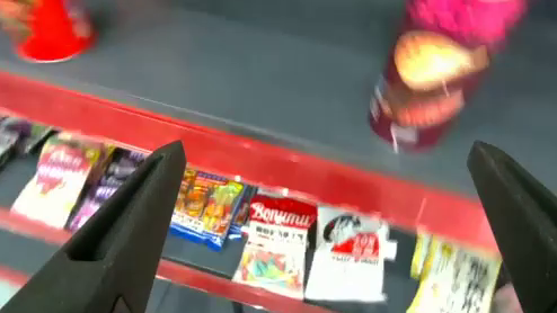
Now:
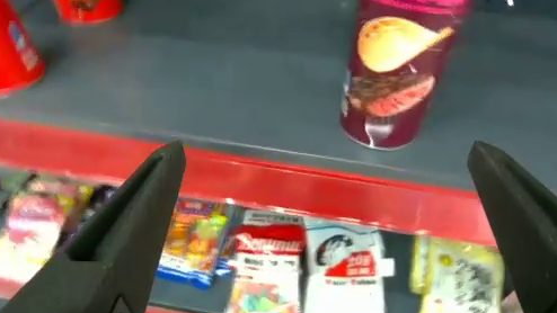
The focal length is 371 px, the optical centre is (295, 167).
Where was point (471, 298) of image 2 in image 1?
[466, 287]
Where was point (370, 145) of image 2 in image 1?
[393, 146]
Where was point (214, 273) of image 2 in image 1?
[227, 236]
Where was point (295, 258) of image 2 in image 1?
[304, 232]
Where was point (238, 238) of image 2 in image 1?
[252, 206]
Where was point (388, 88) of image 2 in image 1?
[420, 102]
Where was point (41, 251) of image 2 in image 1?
[66, 199]
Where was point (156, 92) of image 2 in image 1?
[196, 73]
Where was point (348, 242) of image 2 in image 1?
[356, 223]
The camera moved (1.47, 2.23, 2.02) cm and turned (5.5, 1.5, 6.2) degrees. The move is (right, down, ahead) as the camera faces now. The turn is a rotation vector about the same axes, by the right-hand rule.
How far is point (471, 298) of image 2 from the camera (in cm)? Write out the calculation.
Same point in image 1: (466, 287)
Lens distortion: small
With the camera's turn undone = (466, 287) rotated by (-5.5, -1.5, -6.2) degrees = (474, 306)
Disparity in y = 306 - 298 = 8 px, too small to triangulate
Depth: about 62.0 cm
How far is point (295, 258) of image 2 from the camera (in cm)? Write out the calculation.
Same point in image 1: (304, 232)
Lens distortion: small
With the camera's turn undone = (304, 232) rotated by (-5.5, -1.5, -6.2) degrees = (303, 268)
Disparity in y = 268 - 258 = 10 px
Pixels from centre = 268 - 167 = 101 px
Depth = (focal length * move down - pixels from centre * move ahead) / disparity = (371 * 2.23 - 101 * 2.02) / 10 = (827.33 - 204.02) / 10 = 623.31 / 10 = 62.3 cm
